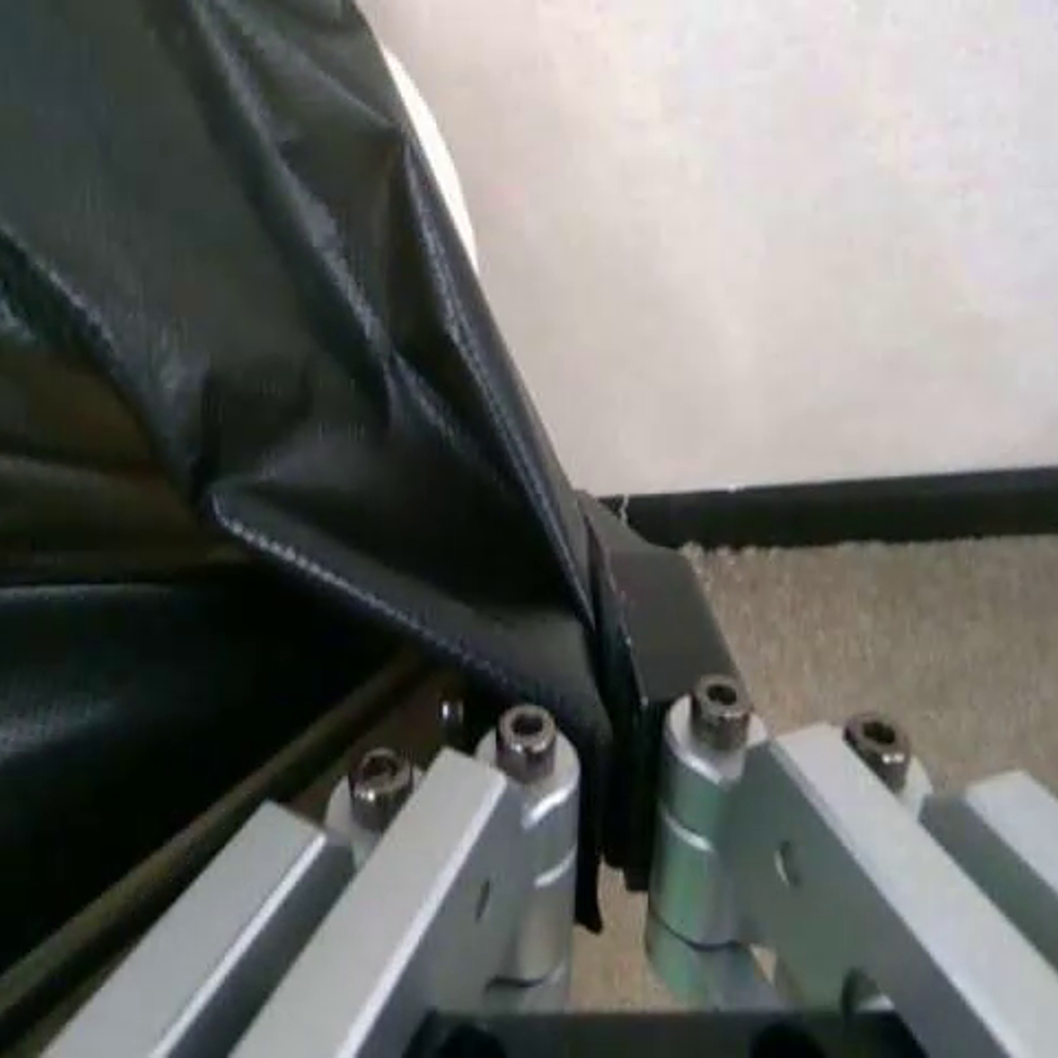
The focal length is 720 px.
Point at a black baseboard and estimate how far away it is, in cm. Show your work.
Location: (931, 501)
Opposite edges: (908, 476), (912, 540)
Span in pixels = √((912 − 908)² + (540 − 476)²) = 64 px
True span ≈ 4.2 cm
Distance from the camera = focal length × true span / span in pixels = 720 × 4.2 / 64 = 47.2 cm
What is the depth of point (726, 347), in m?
0.429
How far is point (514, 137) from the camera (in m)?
0.356
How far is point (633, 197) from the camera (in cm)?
37.0
